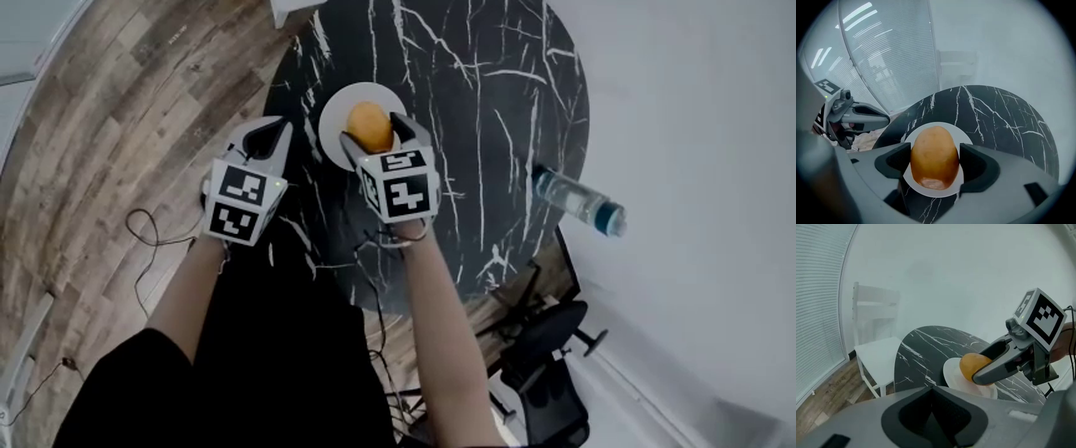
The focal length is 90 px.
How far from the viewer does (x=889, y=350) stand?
62.4 cm

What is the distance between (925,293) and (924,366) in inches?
25.68

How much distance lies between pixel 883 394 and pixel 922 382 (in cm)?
41.7

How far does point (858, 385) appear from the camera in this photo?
23.13 inches

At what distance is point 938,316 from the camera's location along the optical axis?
74.1 cm

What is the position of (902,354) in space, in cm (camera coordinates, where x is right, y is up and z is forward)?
(-8.3, -4.6, 20.5)

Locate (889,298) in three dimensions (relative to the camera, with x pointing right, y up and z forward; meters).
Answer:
(-0.374, 0.303, 0.625)

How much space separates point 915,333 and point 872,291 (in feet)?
1.613

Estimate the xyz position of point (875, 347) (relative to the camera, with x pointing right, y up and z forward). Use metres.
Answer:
(-0.466, -0.089, 0.585)

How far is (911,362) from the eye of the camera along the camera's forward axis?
7.55 inches

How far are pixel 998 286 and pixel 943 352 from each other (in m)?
0.769

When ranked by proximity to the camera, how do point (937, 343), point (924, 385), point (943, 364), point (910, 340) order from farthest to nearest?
point (937, 343), point (910, 340), point (943, 364), point (924, 385)

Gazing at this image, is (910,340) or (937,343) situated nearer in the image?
(910,340)

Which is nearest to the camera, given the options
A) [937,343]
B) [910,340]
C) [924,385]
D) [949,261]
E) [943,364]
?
[924,385]

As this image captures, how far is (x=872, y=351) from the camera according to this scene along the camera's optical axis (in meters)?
0.540

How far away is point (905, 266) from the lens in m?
0.607

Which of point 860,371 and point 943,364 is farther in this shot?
point 860,371

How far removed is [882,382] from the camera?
36.8 centimetres

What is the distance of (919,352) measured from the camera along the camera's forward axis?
0.788 feet

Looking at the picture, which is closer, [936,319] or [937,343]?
[937,343]

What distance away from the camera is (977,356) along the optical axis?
174mm

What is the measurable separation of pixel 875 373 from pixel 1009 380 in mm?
645

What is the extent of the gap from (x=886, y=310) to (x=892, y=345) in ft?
1.002
